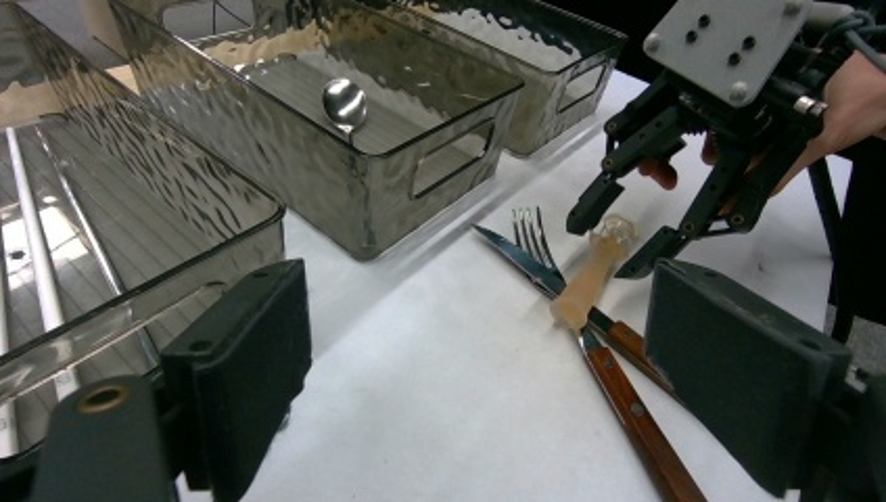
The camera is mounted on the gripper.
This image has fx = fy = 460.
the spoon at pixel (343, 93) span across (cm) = 3.6
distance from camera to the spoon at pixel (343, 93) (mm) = 360
